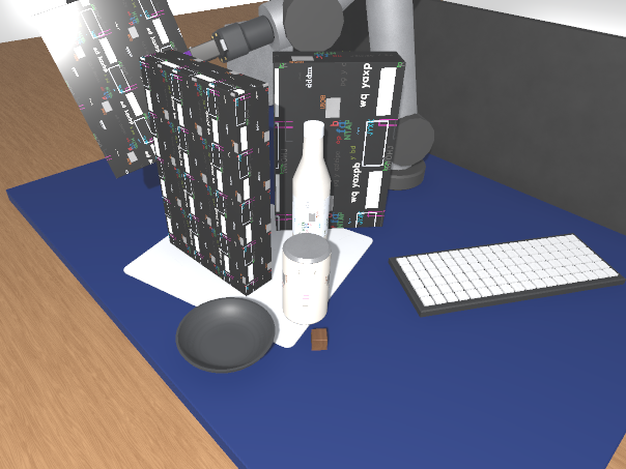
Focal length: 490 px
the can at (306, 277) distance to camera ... 656mm
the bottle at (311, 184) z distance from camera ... 750mm
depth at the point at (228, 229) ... 706mm
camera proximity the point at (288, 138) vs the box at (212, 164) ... the box at (212, 164)
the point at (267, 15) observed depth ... 819mm
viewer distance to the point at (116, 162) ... 789mm
